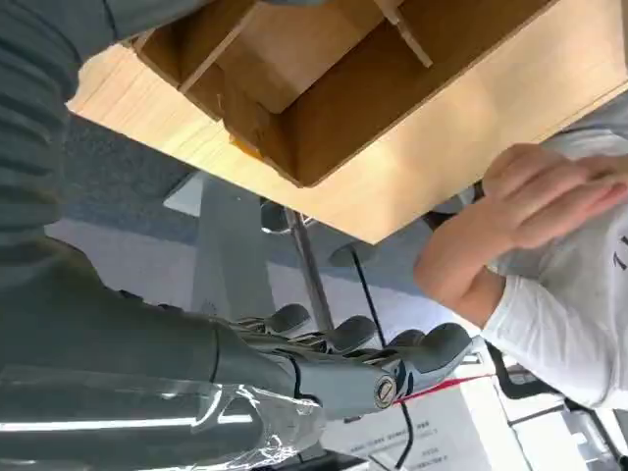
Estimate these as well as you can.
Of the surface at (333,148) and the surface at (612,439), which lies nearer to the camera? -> surface at (333,148)
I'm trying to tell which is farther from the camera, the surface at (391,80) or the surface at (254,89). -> surface at (254,89)
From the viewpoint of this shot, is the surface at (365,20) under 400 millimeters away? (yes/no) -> Yes
